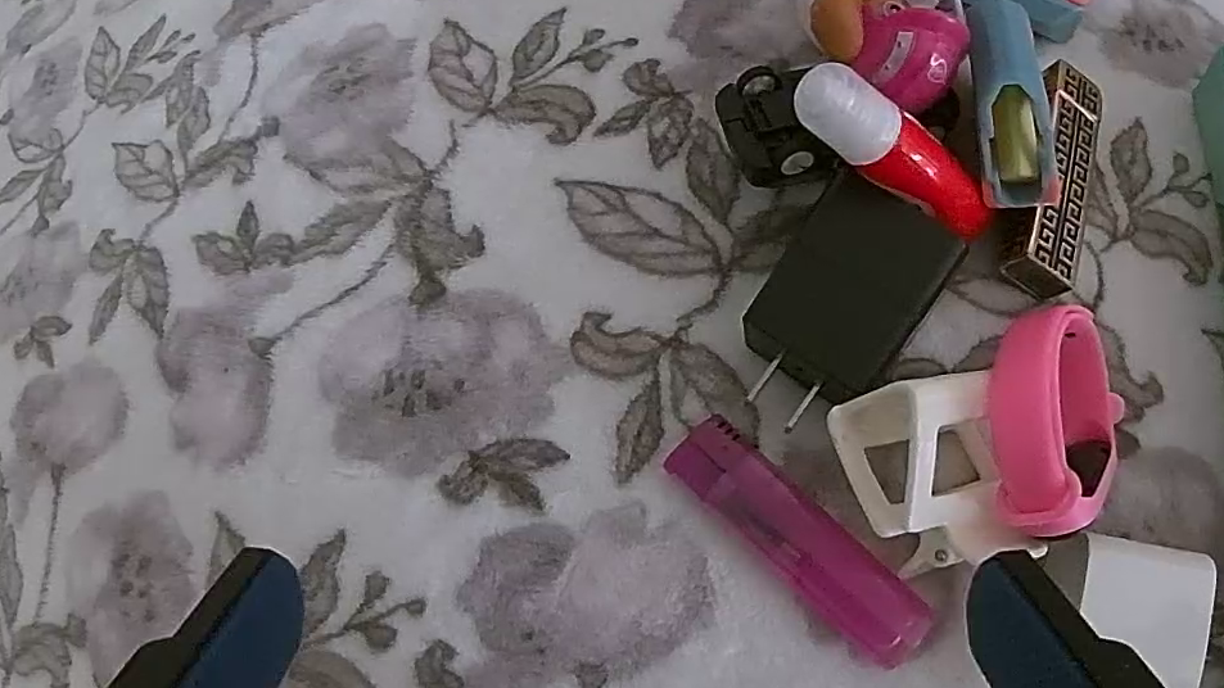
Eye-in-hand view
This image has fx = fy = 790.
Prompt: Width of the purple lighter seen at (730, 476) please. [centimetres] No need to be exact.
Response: 2

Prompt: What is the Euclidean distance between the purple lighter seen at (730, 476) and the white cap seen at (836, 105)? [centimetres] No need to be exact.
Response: 10

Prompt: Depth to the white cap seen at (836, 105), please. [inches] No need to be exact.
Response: 7

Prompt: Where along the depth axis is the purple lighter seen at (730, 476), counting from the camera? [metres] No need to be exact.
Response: 0.20

